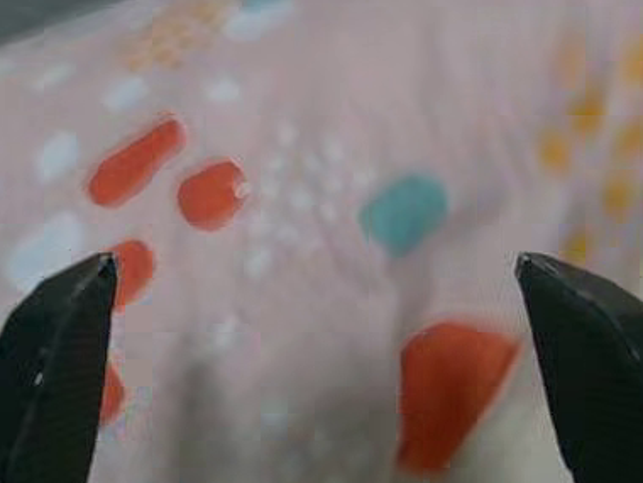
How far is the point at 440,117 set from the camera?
0.241 m

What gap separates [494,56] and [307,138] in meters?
0.081

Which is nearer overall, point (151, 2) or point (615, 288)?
point (615, 288)

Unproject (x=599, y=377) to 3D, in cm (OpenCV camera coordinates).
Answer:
(3.5, 1.7, 9.1)

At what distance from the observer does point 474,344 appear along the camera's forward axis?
23.6 cm

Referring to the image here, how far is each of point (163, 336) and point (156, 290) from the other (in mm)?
14

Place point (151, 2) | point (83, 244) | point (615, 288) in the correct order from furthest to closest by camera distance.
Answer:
point (151, 2) > point (83, 244) > point (615, 288)

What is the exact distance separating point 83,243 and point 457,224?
0.122m

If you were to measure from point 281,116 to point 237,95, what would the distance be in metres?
0.019

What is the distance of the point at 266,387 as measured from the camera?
0.204 m

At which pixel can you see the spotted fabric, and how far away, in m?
(278, 248), 0.214 m

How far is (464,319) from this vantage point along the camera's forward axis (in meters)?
0.233

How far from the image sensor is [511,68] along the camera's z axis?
0.254m

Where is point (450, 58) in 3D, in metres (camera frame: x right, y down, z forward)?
(0.048, -0.067, 0.252)

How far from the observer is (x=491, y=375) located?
241 mm

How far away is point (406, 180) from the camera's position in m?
0.230

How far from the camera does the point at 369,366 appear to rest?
218mm

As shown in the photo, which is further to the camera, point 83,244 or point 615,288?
point 83,244
